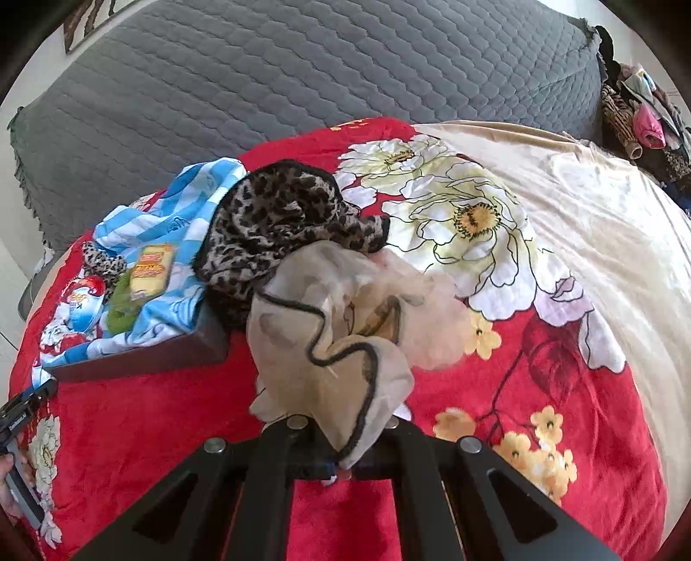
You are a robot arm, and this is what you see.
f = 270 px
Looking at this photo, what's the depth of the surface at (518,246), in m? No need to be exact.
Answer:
Around 0.16 metres
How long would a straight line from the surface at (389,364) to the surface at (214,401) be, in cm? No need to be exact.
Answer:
Around 13 centimetres
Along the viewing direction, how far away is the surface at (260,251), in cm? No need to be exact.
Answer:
Around 13 centimetres
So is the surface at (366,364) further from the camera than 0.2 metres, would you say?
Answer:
No
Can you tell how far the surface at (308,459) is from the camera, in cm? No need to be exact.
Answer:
Around 7 centimetres
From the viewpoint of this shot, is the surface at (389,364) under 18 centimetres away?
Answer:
Yes
